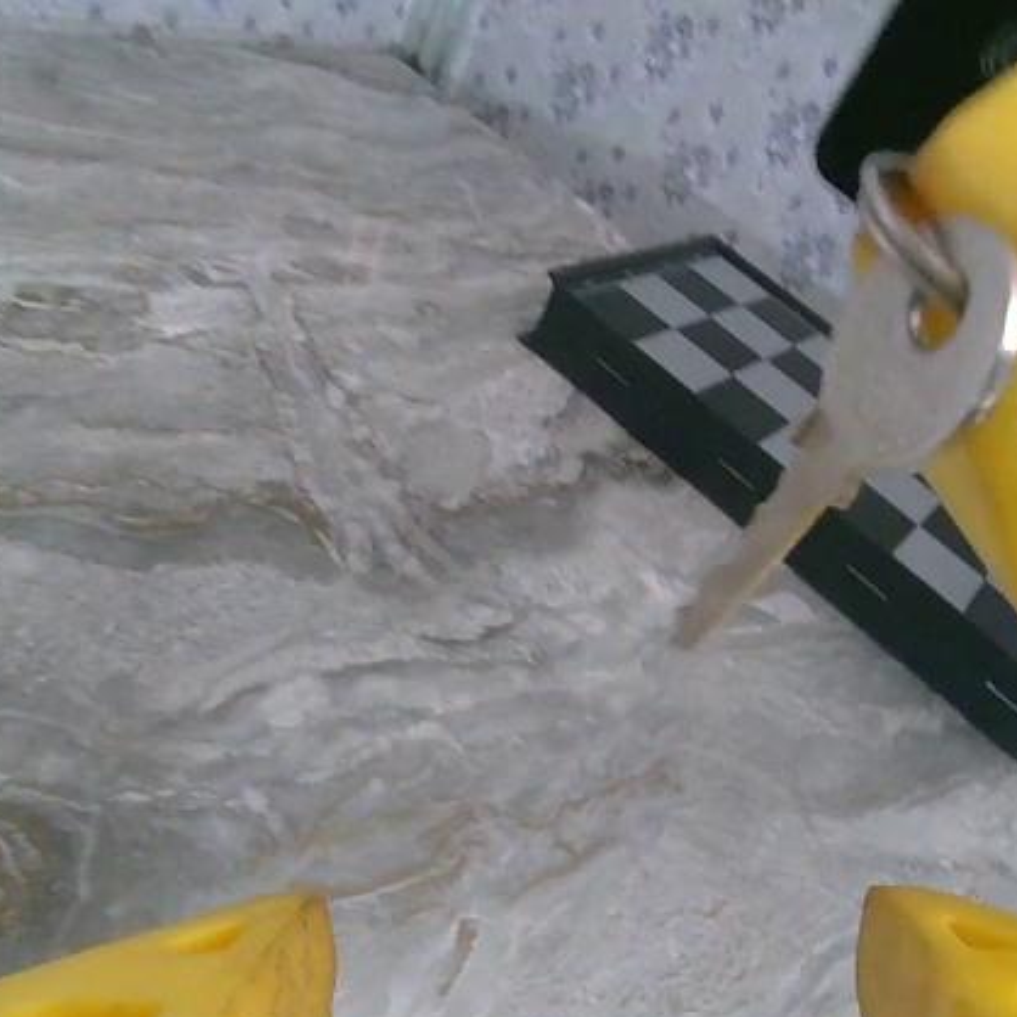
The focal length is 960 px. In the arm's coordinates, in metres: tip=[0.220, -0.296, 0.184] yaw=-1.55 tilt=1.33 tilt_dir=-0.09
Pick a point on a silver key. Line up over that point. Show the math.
Silver key: at (860, 409)
Where the gripper would land: (592, 944)
Gap right in the image ≈ -0.005 m, ignoring height (the point only appears right of the landing spot because of the viewpoint)
Gap up in the image ≈ 0.009 m
Image right, in the arm's axes = (cos(yaw), sin(yaw)) = (cos(-1.55), sin(-1.55)) = (0.021, -1.000)
Image up, in the arm's axes = (-sin(yaw), cos(yaw)) = (1.000, 0.021)
Move = gap right × image right + gap up × image up = -0.005 × (0.021, -1.000) + 0.009 × (1.000, 0.021) = (0.009, 0.005) m
Target = tip + move = (0.220, -0.296) + (0.009, 0.005) = (0.229, -0.291) m
Length of the move = √(0.009² + 0.005²) = 0.010 m
Lined up already (within 0.02 m)? 0.010 < 0.02, so yes
